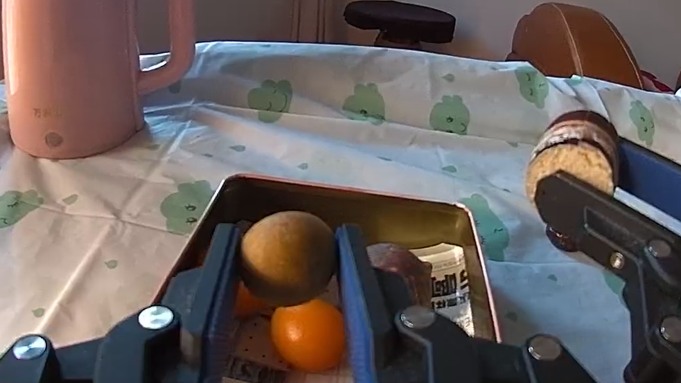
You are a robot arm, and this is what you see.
Measuring distance in pixels from the image's bottom edge, which of the brown round fruit at <289, 257> or the pink kettle is closer? the brown round fruit
True or false: the brown round fruit at <289, 257> is not larger than the pink kettle in real life? true
In a coordinate system for this image where y increases upward, would the brown round fruit at <289, 257> get a higher y value than the pink kettle? no
A tool is carried from the pink kettle straight over to the brown round fruit at <289, 257>. Does it head left or right in the picture? right
If the pink kettle must leave the photo by the nearest side, which way does it travel, left or right? left
A robot must reject the incorrect claim about distance to the camera. Which does it reject: the pink kettle is nearer or the brown round fruit at <289, 257> is nearer? the pink kettle is nearer
